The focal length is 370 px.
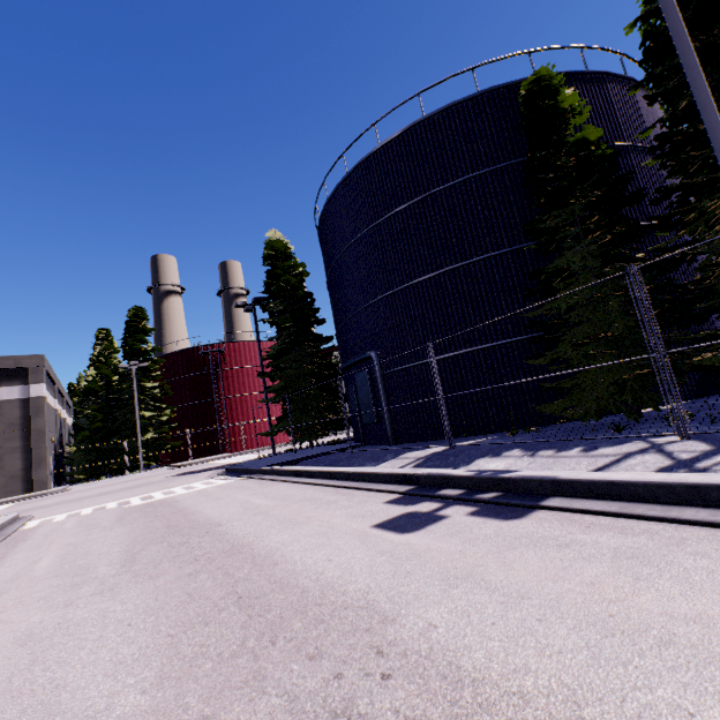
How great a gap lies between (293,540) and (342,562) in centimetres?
132

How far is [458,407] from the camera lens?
13208mm

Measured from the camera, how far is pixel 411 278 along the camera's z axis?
14381 millimetres

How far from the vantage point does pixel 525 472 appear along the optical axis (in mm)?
5215

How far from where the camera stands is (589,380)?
31.3 ft

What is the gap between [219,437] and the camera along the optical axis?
129ft

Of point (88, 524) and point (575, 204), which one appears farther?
point (575, 204)

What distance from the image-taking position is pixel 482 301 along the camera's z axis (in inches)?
510

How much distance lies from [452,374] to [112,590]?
36.7ft

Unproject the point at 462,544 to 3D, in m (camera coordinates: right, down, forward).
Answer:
(1.06, 1.90, 3.84)

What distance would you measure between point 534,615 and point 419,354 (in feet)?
39.2

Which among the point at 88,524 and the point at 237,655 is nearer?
the point at 237,655

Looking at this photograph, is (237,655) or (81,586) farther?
(81,586)

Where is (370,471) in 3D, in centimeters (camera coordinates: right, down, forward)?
(24, 239, 798)

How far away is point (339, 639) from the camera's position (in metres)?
2.55

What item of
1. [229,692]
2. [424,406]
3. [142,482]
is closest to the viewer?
[229,692]

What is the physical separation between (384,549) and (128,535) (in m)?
5.96

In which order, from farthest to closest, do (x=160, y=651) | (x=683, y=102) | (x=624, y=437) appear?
(x=683, y=102) > (x=624, y=437) > (x=160, y=651)

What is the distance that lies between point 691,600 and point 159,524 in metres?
8.67

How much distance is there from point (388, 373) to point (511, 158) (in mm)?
9066

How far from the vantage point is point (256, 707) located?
2061 mm

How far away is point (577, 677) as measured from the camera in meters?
1.87

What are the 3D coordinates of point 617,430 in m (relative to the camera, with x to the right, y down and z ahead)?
(5.57, 1.53, 8.01)
